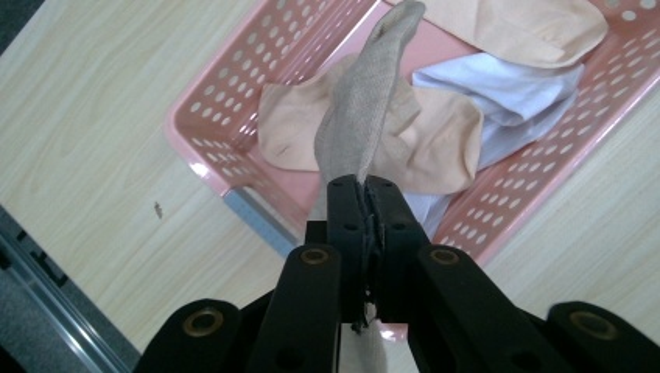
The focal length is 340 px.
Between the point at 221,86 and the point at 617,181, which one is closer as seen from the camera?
the point at 221,86

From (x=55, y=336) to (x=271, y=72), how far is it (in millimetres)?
1241

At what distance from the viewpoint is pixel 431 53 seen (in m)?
0.279

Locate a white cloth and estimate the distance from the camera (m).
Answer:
(506,81), 0.258 m

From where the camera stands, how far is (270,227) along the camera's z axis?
0.213 metres

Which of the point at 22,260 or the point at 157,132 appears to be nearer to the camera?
the point at 157,132

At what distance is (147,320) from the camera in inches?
12.42

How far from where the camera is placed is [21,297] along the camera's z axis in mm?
1048

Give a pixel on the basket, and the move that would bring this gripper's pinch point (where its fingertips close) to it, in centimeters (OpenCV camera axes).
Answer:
(257, 73), offset (-6.7, -9.6, 15.1)

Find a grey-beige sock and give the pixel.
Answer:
(366, 109)

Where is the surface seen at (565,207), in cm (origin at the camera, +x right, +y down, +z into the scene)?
(19.2, 1.7, 27.3)

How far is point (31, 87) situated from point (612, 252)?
0.538 m

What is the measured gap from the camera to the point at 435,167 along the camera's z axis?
0.258 meters

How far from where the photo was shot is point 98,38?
1.029 ft

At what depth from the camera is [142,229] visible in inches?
12.34

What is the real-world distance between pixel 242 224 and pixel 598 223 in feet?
0.977

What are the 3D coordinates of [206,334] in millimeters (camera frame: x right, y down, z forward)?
(-20, 24, 54)

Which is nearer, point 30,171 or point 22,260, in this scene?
point 30,171

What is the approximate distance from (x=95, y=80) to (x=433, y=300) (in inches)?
14.48

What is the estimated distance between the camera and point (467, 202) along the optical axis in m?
0.273
